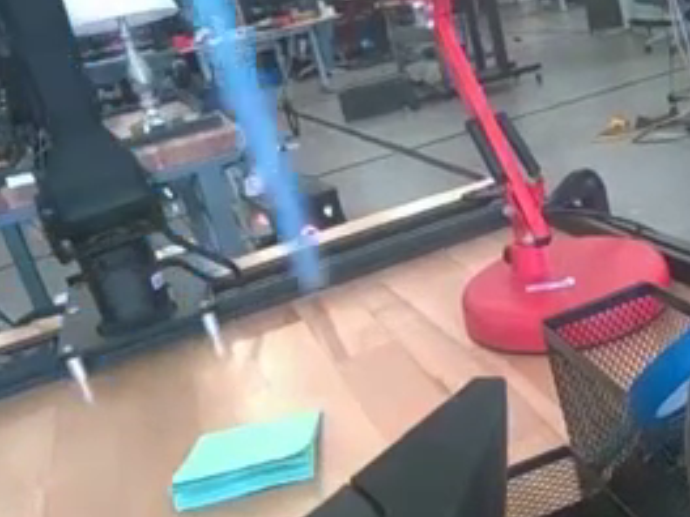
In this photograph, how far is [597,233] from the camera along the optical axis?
26.99 inches

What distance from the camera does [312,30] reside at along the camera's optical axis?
4642mm

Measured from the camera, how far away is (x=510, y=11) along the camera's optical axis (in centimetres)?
463.6

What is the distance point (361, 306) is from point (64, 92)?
0.267 meters

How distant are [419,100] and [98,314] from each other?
4115 mm

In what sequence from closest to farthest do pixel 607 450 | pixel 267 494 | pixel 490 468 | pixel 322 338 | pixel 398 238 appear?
pixel 490 468 < pixel 607 450 < pixel 267 494 < pixel 322 338 < pixel 398 238

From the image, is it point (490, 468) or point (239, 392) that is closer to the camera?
point (490, 468)

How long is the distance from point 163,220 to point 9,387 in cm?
17.8

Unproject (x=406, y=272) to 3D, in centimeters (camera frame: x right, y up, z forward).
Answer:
(5.6, -1.3, 75.8)

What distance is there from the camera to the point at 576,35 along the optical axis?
459.4cm

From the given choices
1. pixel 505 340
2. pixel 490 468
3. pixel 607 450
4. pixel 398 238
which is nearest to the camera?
pixel 490 468

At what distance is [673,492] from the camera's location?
29.8 cm

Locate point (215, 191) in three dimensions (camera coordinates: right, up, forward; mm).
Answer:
(-268, 143, 1956)

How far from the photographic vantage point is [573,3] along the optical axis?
14.981 ft

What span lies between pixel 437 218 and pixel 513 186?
0.918ft

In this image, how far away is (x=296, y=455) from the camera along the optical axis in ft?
1.583

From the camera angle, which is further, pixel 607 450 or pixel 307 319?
pixel 307 319

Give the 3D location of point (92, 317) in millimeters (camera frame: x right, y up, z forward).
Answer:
(-211, -52, 795)

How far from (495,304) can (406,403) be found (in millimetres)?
96

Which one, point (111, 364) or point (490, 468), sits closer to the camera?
point (490, 468)

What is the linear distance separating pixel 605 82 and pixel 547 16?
48.6 cm

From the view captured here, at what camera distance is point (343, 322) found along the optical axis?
2.255ft

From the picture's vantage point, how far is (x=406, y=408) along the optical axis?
524 millimetres
